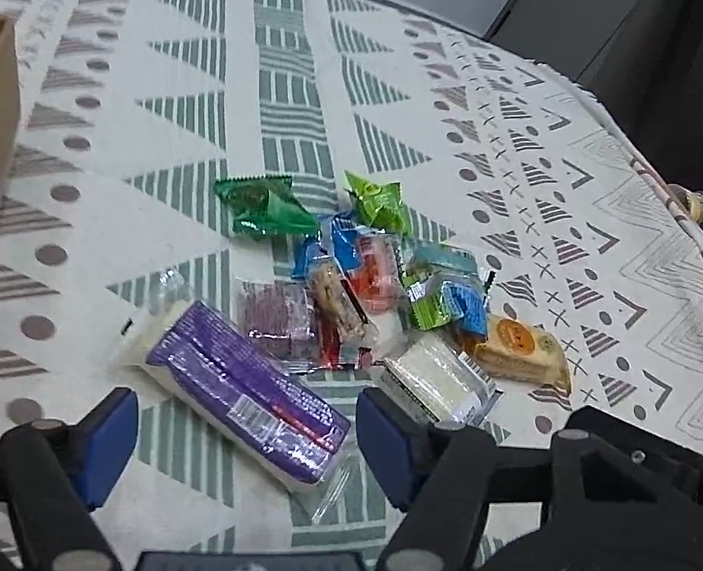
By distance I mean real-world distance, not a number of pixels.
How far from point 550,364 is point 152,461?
0.27 metres

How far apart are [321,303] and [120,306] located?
0.371 feet

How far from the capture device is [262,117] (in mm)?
440

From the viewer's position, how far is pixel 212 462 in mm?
266

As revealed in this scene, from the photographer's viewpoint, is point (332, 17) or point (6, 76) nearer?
point (6, 76)

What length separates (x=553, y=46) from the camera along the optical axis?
4.704 feet

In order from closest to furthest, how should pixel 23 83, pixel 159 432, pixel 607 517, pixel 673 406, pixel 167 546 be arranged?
pixel 607 517 → pixel 167 546 → pixel 159 432 → pixel 23 83 → pixel 673 406

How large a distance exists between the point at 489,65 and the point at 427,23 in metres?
0.09

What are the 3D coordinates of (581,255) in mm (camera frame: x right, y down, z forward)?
(223, -26, 515)

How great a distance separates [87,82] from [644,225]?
0.57 metres

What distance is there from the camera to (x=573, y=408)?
0.40 metres

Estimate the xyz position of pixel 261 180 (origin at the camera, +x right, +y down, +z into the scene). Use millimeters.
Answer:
(-59, -69, 365)

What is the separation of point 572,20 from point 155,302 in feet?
4.85

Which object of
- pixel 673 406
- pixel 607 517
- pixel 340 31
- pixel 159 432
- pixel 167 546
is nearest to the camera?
pixel 607 517

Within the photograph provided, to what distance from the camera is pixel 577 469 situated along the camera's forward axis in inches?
3.39

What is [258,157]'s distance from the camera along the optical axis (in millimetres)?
411

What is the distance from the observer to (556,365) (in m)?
0.39

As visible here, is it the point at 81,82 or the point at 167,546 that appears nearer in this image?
the point at 167,546

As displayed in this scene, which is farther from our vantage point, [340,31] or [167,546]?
[340,31]

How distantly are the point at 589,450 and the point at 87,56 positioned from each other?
439 mm

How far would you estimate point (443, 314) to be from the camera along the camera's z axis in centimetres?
34.8

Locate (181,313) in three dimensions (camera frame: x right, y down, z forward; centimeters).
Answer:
(-8.8, 1.5, 28.4)

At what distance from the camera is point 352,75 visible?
1.707ft
